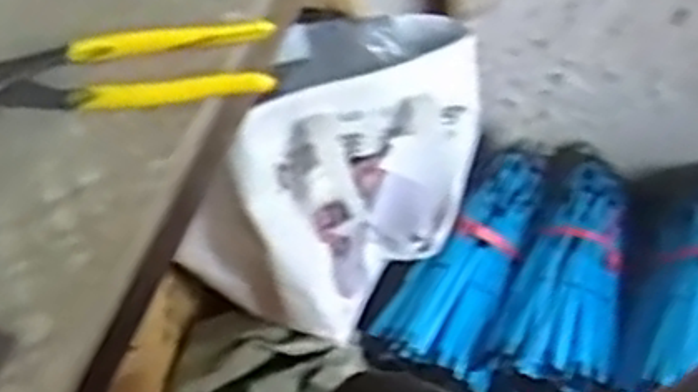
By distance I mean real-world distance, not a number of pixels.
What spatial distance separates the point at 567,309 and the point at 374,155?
0.886 feet

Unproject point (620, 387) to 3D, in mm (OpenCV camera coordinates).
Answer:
(267, 188, 974)

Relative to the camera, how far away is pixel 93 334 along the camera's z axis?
0.465 meters

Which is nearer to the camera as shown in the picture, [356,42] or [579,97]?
[356,42]

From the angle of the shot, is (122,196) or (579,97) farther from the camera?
(579,97)

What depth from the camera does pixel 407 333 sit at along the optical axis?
103.3cm

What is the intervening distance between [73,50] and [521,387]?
0.653 m

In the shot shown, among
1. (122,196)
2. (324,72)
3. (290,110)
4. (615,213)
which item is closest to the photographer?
(122,196)

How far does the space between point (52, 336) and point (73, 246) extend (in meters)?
0.047

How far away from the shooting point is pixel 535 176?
1145 mm

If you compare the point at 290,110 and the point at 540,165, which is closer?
the point at 290,110

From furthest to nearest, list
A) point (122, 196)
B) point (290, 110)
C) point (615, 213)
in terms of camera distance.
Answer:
point (615, 213), point (290, 110), point (122, 196)

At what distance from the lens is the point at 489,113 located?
1.180 m

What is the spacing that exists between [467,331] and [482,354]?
0.095 feet

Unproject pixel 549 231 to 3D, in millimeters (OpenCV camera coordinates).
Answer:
(214, 38, 1066)

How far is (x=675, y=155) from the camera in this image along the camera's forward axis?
3.660 feet

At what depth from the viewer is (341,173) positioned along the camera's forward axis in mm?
911

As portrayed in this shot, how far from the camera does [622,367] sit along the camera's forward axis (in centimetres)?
97.5

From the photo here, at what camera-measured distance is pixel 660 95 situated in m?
1.045

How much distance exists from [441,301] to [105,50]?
590 mm

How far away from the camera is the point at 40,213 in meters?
0.506

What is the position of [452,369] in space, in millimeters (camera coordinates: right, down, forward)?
(107, 179, 1028)

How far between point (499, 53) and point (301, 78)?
0.253 metres
